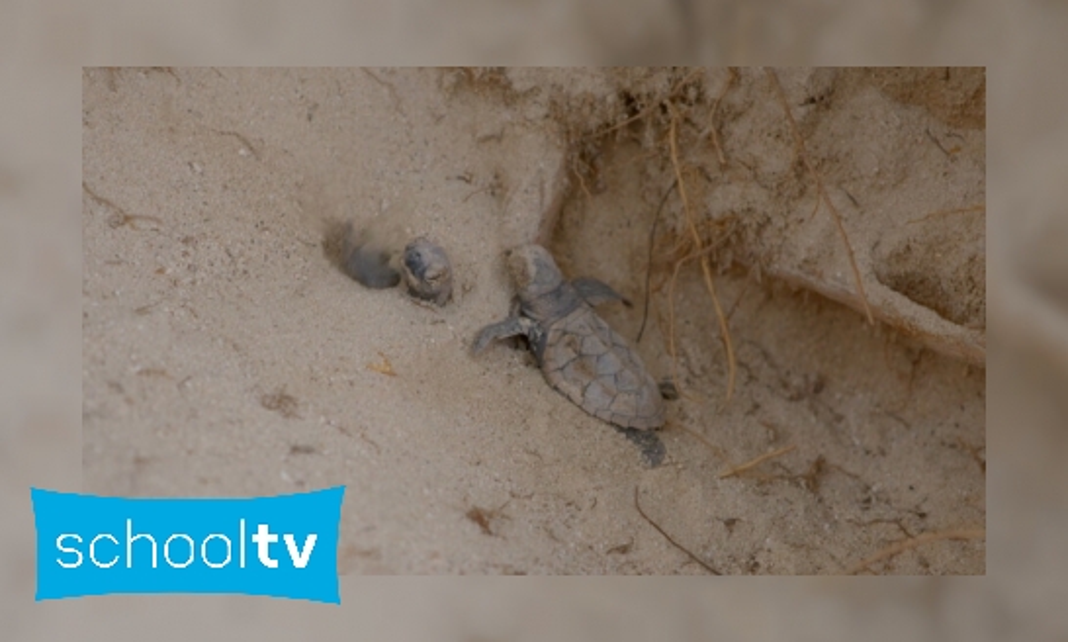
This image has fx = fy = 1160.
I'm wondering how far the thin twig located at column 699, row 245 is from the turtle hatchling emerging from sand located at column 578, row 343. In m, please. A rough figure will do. 0.05 meters
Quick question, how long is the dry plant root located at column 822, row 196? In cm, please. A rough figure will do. 8 centimeters
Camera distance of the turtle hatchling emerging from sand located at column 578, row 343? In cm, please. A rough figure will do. 33 centimeters
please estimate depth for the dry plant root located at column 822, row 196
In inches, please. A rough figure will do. 13 inches
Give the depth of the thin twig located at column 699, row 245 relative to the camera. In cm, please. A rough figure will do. 33 centimeters
